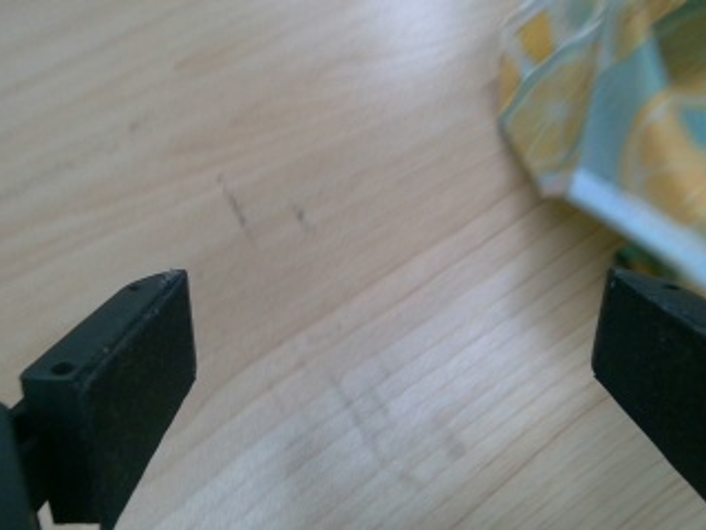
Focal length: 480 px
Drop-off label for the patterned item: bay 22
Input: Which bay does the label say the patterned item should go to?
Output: Bay 22
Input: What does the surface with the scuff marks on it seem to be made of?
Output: It seems to be made of light-coloured wood or a wood-look laminate.
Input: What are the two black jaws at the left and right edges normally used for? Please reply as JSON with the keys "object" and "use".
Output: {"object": "gripper jaws", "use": "grasping and holding objects"}
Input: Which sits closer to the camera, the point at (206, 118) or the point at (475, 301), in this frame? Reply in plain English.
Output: Comparing the point at (206, 118) with the point at (475, 301), the nearer to the camera is the point at (475, 301).
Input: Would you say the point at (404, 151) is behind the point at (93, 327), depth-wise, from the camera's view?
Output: Yes.
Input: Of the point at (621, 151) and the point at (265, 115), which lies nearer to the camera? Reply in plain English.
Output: Of the point at (621, 151) and the point at (265, 115), the shallower in depth is the point at (621, 151).
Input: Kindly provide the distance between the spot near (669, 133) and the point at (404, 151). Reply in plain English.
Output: A string stretched from the spot near (669, 133) to the point at (404, 151) would measure 9.2 cm.
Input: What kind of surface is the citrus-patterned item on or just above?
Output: It is on or just above a pale, wood-grained surface with a few dark scuffs.
